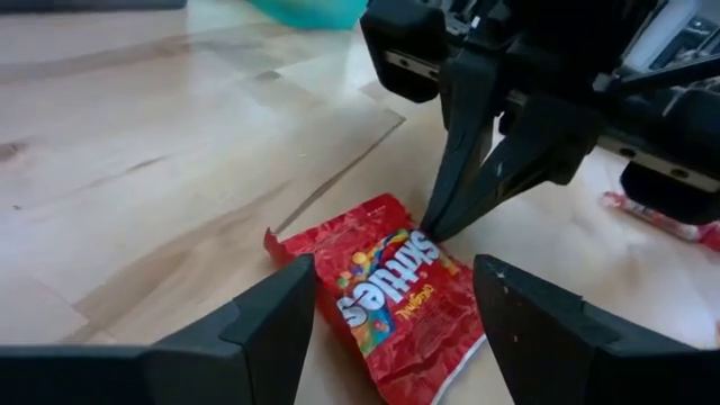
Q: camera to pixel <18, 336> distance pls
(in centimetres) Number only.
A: 7.9
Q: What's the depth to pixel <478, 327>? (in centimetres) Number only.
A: 12.9
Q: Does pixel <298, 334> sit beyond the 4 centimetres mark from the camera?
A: Yep.
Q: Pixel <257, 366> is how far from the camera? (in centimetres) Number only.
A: 6.2
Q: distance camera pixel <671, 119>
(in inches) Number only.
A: 5.6
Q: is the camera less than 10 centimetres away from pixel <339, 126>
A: Nope.
